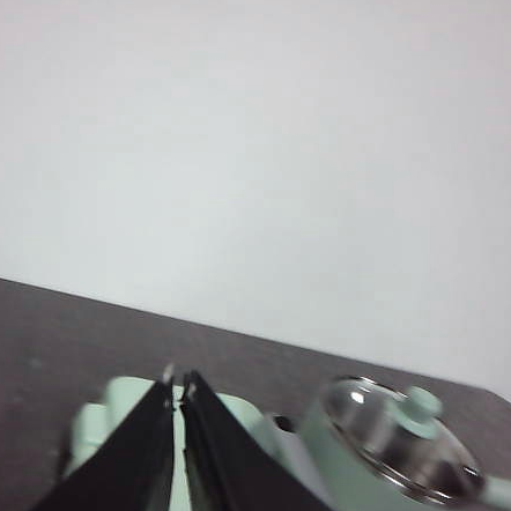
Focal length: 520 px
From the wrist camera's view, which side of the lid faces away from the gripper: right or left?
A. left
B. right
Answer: B
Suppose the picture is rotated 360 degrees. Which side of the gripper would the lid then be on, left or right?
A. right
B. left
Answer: A
